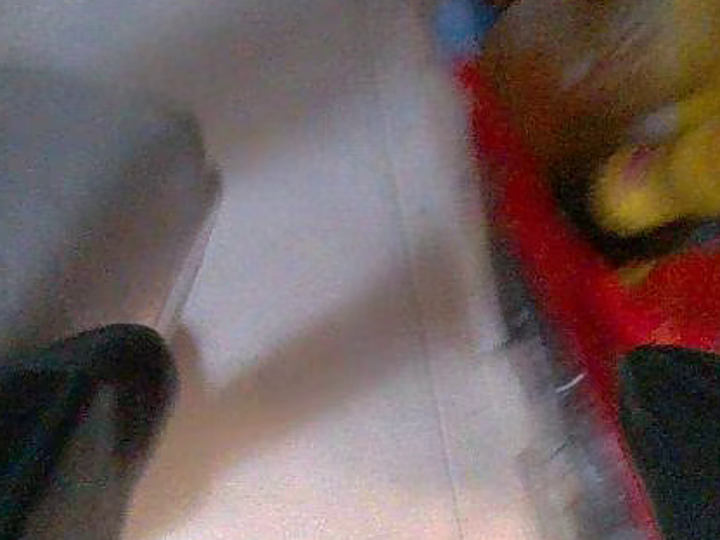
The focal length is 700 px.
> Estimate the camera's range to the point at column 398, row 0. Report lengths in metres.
0.553 metres
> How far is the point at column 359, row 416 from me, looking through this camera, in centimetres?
56.0 centimetres
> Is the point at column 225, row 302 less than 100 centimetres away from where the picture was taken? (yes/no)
yes
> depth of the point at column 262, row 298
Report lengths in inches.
21.4 inches
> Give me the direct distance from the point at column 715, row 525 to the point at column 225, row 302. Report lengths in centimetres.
48.2 centimetres
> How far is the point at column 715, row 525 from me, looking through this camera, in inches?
3.0 inches
